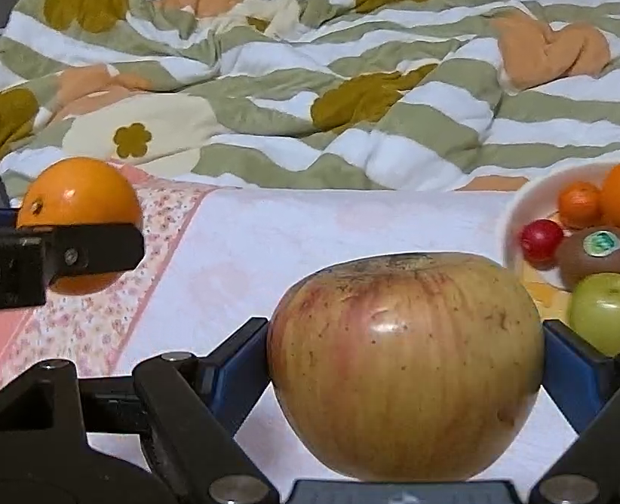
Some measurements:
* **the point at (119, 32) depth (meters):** 1.08
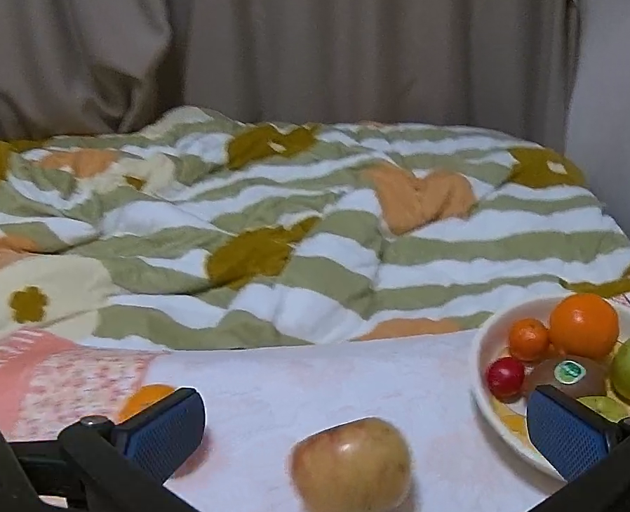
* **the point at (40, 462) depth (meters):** 0.09
